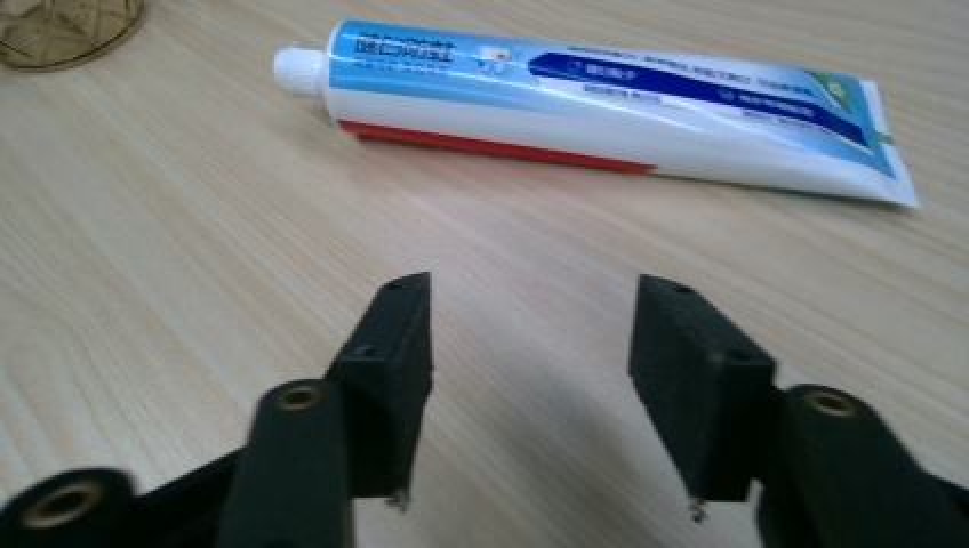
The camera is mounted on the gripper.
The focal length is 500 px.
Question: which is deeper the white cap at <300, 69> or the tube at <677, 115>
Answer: The white cap.

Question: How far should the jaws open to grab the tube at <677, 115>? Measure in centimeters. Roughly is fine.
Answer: 4 centimeters.

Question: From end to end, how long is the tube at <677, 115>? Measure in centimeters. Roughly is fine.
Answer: 21 centimeters.

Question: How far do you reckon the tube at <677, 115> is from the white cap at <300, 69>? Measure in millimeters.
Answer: 126 millimeters.

